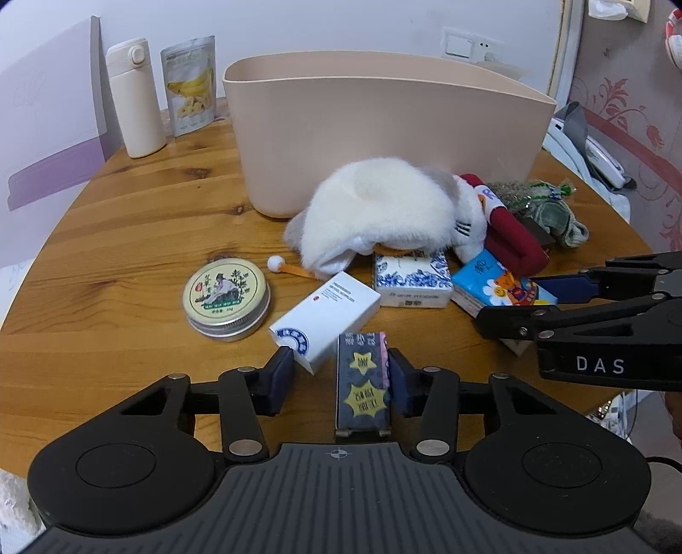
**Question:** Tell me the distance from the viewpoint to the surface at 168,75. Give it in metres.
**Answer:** The camera is 0.35 metres from the surface at 168,75.

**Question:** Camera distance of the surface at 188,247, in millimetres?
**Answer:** It's 238 millimetres away.

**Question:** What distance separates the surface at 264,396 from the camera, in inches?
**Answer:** I'd estimate 4 inches.

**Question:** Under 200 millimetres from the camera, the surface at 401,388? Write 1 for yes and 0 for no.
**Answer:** 1

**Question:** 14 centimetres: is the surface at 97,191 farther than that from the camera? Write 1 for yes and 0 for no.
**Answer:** 1

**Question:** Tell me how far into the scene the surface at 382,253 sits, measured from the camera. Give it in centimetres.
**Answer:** Maybe 20 centimetres.

